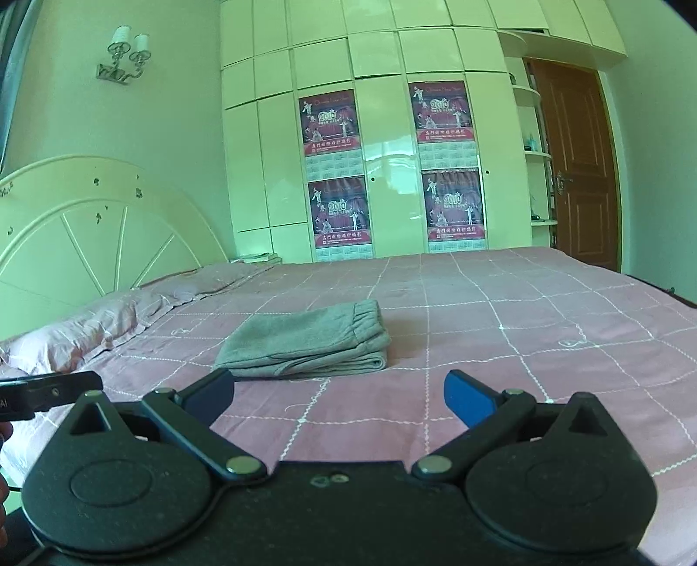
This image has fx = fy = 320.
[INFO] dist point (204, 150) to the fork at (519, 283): can't see any fork
[INFO] pixel of the glossy white wardrobe: (379, 131)
[INFO] viewer distance to the white headboard at (100, 231): 1.06 metres
[INFO] camera range to the brown wooden door: 2.03 metres
[INFO] lens-to-point (289, 333) distance: 0.62 metres
